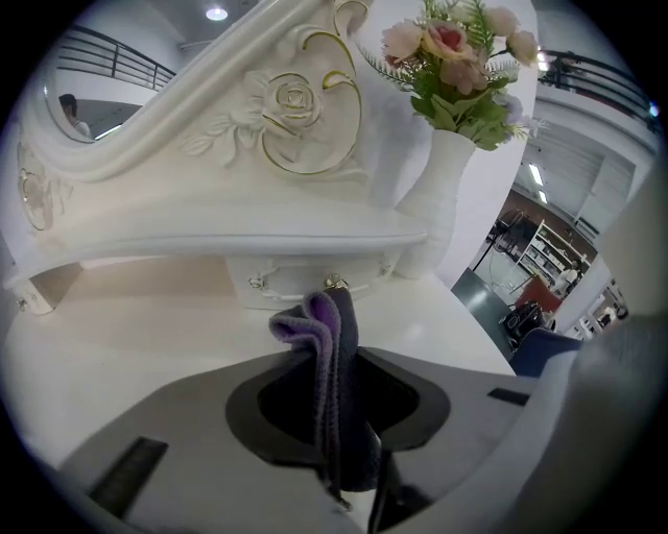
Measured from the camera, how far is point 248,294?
0.423 ft

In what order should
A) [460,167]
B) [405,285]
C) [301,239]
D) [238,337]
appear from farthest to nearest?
[405,285], [460,167], [238,337], [301,239]

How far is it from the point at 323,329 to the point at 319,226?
6.9 cm

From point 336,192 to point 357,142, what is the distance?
2.82 inches

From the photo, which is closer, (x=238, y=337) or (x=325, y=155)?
(x=238, y=337)

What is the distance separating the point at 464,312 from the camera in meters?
0.193

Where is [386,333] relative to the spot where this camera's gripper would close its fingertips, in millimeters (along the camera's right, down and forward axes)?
(48, 17, 45)

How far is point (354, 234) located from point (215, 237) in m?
0.089

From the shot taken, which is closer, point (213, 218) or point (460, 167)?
point (213, 218)

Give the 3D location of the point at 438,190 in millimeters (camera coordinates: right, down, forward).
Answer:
(127, -94, 158)

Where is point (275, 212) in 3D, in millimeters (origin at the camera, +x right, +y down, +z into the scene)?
(-48, -45, 121)

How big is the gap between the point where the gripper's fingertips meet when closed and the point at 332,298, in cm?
3.2

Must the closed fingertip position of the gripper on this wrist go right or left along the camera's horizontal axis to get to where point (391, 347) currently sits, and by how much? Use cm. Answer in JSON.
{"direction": "right", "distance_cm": 5.1}

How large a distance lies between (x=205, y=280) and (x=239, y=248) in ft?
0.414

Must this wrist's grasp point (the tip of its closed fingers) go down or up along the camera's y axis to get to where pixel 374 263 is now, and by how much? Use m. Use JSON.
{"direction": "up", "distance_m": 0.057}

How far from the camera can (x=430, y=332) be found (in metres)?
0.162

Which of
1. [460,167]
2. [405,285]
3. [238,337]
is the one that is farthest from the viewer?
[405,285]

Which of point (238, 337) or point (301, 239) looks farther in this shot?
point (238, 337)

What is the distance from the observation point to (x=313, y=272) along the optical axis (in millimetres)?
125

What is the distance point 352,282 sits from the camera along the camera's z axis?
0.148 metres

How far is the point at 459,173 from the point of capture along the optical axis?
14.6 centimetres

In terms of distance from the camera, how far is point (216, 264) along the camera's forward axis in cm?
17.9

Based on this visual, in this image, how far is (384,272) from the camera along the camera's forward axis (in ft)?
0.545

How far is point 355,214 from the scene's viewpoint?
0.144 meters

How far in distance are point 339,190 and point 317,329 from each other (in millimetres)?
184

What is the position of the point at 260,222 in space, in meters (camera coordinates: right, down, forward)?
(-0.051, -0.031, 0.101)

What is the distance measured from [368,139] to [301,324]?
0.872 ft
